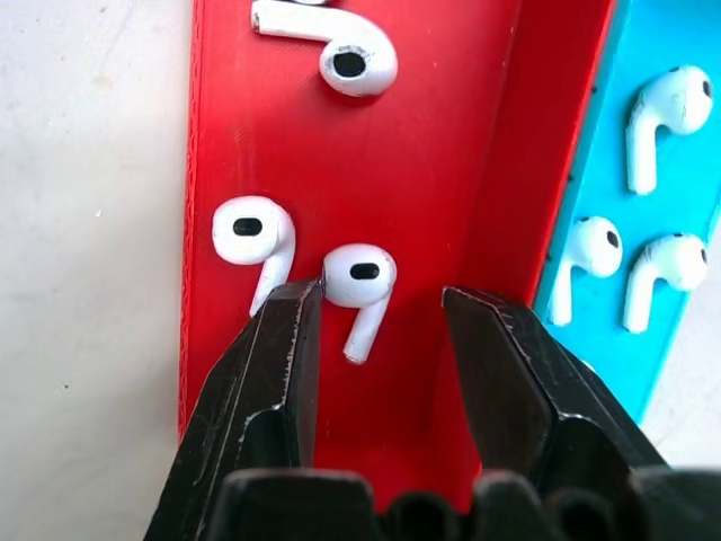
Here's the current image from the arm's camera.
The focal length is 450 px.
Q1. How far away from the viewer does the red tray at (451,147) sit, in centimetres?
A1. 10.5 cm

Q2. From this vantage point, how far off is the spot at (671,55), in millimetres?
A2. 107 mm

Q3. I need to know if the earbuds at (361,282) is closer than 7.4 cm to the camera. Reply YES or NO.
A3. NO

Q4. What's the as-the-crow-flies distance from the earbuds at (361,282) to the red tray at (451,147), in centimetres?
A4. 3.8 cm

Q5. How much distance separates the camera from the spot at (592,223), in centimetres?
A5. 11.0 cm

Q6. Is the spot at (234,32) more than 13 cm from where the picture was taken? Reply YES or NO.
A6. NO

